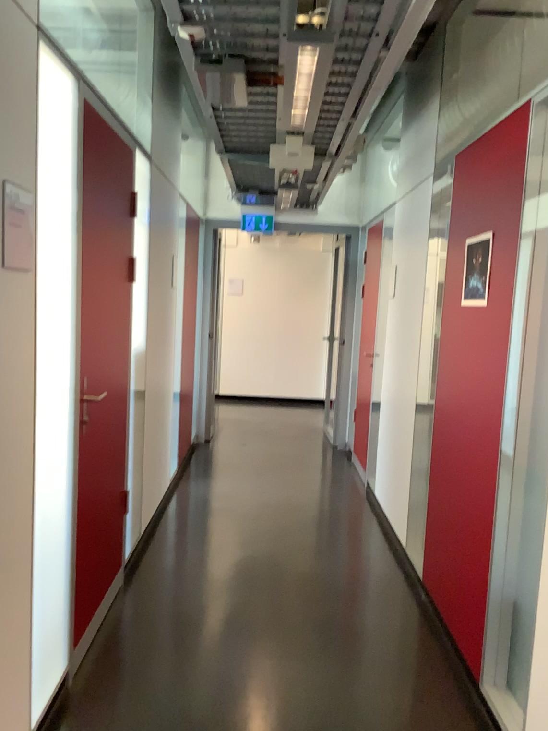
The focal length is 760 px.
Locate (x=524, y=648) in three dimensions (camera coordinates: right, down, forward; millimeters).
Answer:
(819, 928, 2483)

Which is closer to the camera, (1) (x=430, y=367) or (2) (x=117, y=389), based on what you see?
(2) (x=117, y=389)

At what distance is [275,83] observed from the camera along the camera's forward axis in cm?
311

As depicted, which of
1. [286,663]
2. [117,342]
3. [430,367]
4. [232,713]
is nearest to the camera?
[232,713]

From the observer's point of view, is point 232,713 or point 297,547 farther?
point 297,547

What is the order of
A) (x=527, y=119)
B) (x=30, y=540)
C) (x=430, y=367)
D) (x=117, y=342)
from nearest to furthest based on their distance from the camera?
(x=30, y=540) → (x=527, y=119) → (x=117, y=342) → (x=430, y=367)

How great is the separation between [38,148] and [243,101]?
4.50ft

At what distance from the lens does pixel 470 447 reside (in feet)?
10.2

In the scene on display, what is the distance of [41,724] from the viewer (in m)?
2.45

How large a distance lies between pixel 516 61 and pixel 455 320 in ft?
5.16

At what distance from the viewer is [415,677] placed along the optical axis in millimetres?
2999

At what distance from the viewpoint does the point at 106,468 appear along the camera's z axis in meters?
3.33

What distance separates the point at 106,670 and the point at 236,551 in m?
1.49

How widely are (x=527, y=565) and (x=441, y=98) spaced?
2.76 metres

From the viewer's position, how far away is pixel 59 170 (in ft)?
7.82

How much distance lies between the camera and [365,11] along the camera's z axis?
89.5 inches

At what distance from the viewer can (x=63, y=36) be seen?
375 centimetres

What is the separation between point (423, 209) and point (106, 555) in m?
2.65

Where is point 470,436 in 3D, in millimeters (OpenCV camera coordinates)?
(800, 289, 3122)

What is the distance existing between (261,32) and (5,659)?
2.04 m

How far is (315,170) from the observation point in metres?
4.78

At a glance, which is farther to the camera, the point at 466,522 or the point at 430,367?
the point at 430,367

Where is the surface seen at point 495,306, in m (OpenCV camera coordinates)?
(0.84, -0.22, 2.92)
